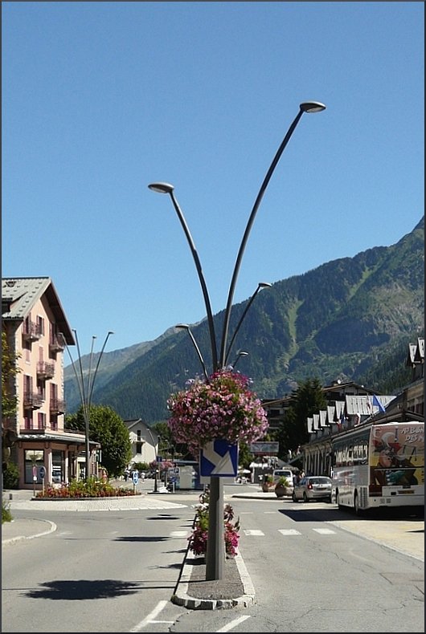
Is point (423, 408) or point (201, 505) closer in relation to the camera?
point (201, 505)

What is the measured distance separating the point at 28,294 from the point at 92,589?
5439 centimetres

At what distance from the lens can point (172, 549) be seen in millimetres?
23078

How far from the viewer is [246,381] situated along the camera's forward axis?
1448cm

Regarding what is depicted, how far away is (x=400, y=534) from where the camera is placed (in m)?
26.2

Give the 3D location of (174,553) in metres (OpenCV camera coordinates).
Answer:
(-0.91, 5.52, 21.78)

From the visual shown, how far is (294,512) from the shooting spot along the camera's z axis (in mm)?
40719

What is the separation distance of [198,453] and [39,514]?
2904 centimetres

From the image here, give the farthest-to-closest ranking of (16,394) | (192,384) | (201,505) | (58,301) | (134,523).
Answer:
(58,301) → (16,394) → (134,523) → (201,505) → (192,384)

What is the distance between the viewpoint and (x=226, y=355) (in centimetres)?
1631

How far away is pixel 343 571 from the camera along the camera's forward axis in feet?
55.6

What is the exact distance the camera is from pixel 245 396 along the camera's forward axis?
14.2 metres

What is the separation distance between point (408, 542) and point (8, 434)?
3317 cm

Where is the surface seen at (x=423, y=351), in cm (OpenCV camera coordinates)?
(1342, 223, 5959)

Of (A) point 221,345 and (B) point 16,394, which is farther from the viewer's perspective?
(B) point 16,394

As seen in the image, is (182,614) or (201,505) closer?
(182,614)

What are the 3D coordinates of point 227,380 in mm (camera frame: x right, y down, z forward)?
(228, 979, 14297)

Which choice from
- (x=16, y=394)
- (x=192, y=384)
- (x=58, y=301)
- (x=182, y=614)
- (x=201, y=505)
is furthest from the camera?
(x=58, y=301)

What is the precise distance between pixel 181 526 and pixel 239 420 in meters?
20.1

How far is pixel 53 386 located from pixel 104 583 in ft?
191

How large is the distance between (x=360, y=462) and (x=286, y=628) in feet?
76.8

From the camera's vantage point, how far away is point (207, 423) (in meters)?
14.1

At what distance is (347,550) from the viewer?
835 inches
